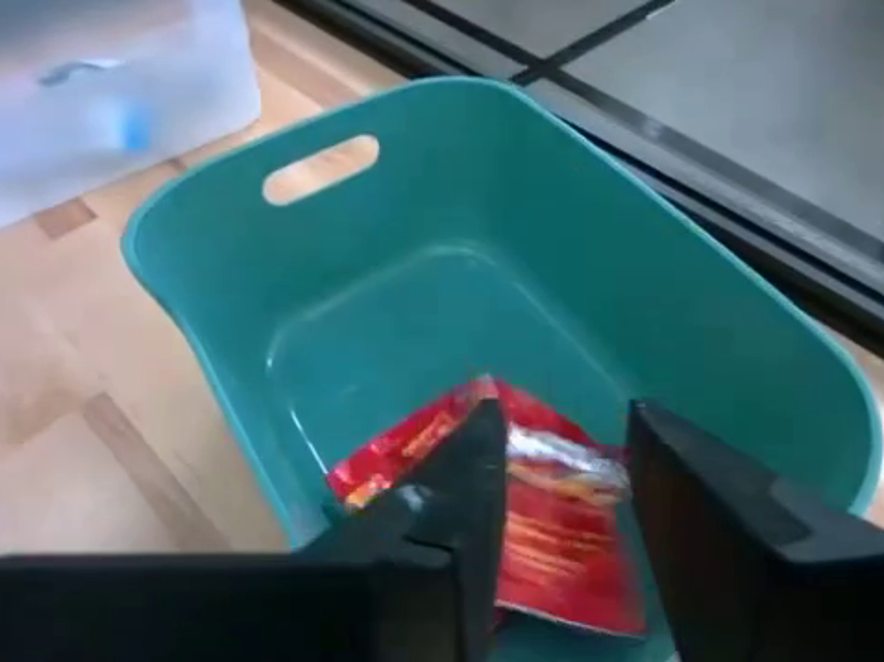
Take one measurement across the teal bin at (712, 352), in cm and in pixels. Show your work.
Actual span ≈ 18.6 cm
Edges: (177, 323), (773, 288)
Apparent span = √((773 − 177)² + (323 − 288)²) = 597 px
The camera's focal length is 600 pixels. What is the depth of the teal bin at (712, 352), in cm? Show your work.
Depth = focal length × actual span ÷ apparent span = 600 × 18.6 ÷ 597 = 18.7 cm
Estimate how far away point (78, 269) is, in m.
0.277
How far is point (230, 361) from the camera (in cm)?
21.6
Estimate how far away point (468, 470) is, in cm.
7.6
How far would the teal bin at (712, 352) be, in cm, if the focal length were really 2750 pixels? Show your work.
Depth = focal length × actual span ÷ apparent span = 2750 × 18.6 ÷ 597 = 85.7 cm
